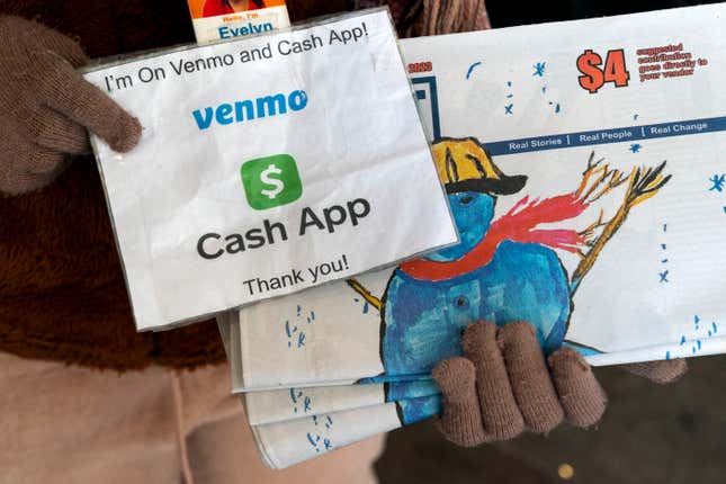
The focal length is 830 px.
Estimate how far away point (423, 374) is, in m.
0.481
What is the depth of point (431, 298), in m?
0.487
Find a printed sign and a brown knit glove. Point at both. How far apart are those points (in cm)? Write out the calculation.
Printed sign: pixel (269, 169), depth ≈ 45.7 cm
Brown knit glove: pixel (521, 385), depth ≈ 47.0 cm
Difference in the image plane ≈ 18.7 cm
Depth difference = 47.0 - 45.7 = 1.3 cm
Straight-line distance = √(difference in the image plane² + depth difference²) = √(18.7² + 1.3²) = 18.7 cm
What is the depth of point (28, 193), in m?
0.471
